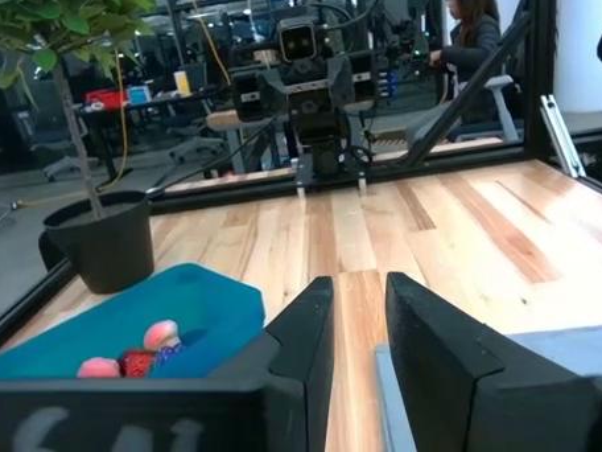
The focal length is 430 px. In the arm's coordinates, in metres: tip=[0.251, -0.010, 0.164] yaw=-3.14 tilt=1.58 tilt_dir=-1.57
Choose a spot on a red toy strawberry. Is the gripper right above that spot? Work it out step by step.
Red toy strawberry: at (137, 358)
Spot straight below the gripper: below the picture
Offset right in the picture ≈ -0.176 m
Offset up in the picture ≈ 0.188 m
Picture right, in the arm's axes = (cos(yaw), sin(yaw)) = (cos(-3.14), sin(-3.14)) = (-1.000, -0.002)
Picture up, in the arm's axes = (-sin(yaw), cos(yaw)) = (0.002, -1.000)
Move = offset right * picture right + offset up * picture up = -0.176 * (-1.000, -0.002) + 0.188 * (0.002, -1.000) = (0.176, -0.188) m
Goal = tip + move = (0.251, -0.010) + (0.176, -0.188) = (0.427, -0.198) m
Distance to move = sqrt(0.176^2 + (-0.188)^2) = 0.258 m
Lined up (within 0.02 m)? 0.258 >= 0.02, so no
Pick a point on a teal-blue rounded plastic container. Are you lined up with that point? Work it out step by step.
Teal-blue rounded plastic container: at (190, 295)
Spot straight below the gripper: below the picture
Offset right in the picture ≈ -0.157 m
Offset up in the picture ≈ 0.277 m
Picture right, in the arm's axes = (cos(yaw), sin(yaw)) = (cos(-3.14), sin(-3.14)) = (-1.000, -0.002)
Picture up, in the arm's axes = (-sin(yaw), cos(yaw)) = (0.002, -1.000)
Move = offset right * picture right + offset up * picture up = -0.157 * (-1.000, -0.002) + 0.277 * (0.002, -1.000) = (0.158, -0.277) m
Goal = tip + move = (0.251, -0.010) + (0.158, -0.277) = (0.409, -0.287) m
Distance to move = sqrt(0.158^2 + (-0.277)^2) = 0.319 m
Lined up (within 0.02 m)? 0.319 >= 0.02, so no
